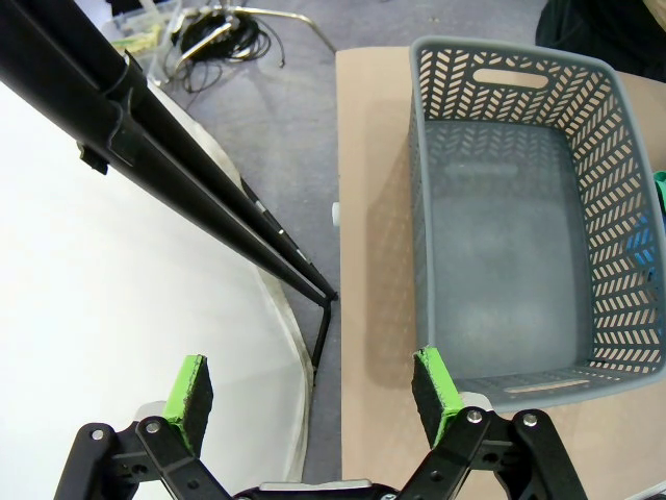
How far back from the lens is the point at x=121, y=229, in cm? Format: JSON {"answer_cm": 54.7}
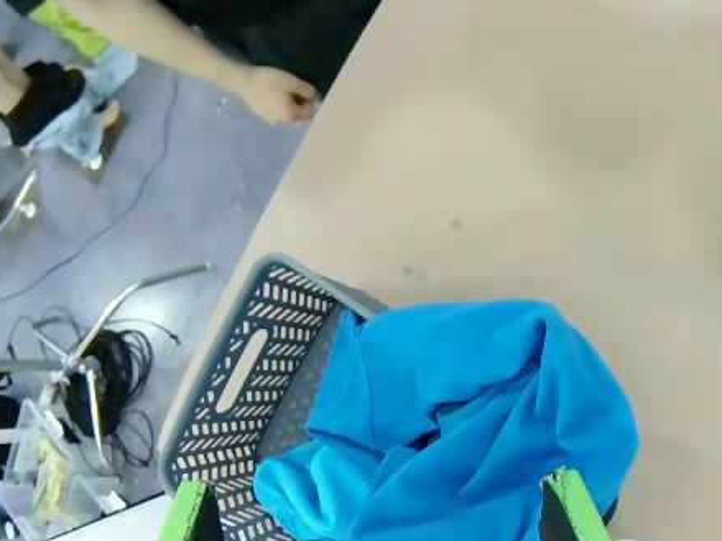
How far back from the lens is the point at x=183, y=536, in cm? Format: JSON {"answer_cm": 11.1}
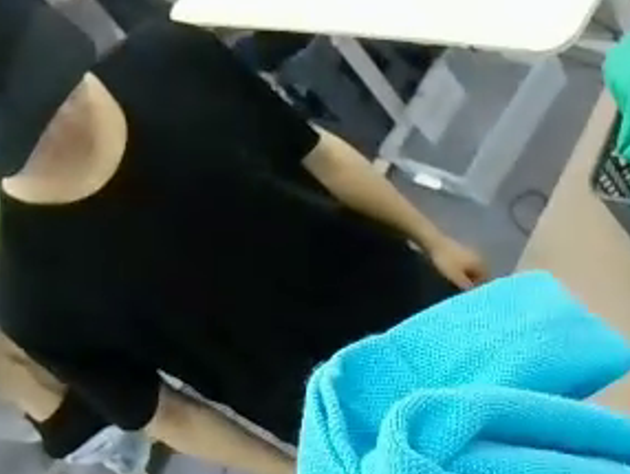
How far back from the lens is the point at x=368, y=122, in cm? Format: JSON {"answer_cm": 259.4}
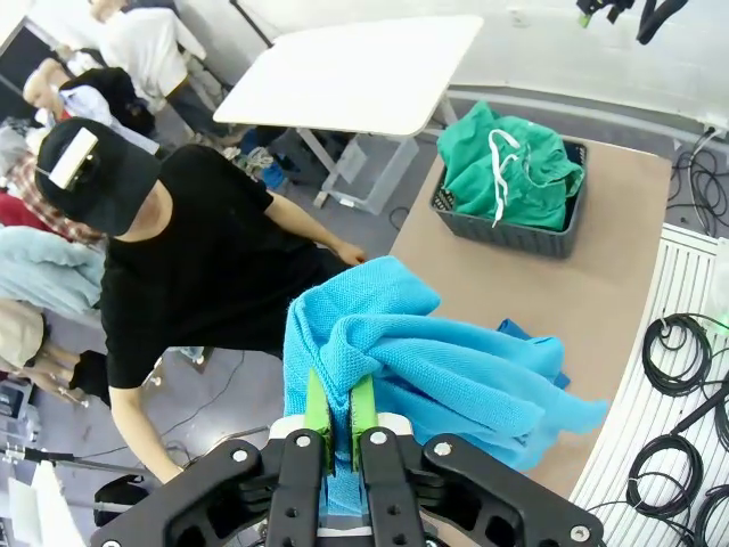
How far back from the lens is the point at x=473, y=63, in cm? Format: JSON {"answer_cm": 207.3}
